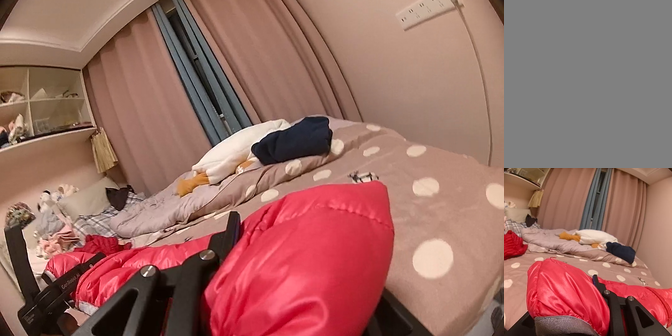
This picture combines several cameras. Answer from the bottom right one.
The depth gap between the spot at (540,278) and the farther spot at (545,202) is 1.170 m.
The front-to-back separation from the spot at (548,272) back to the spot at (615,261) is 0.604 m.
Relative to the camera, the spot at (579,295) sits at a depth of 0.066 m.
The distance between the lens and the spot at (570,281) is 0.075 m.
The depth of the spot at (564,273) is 0.082 m.
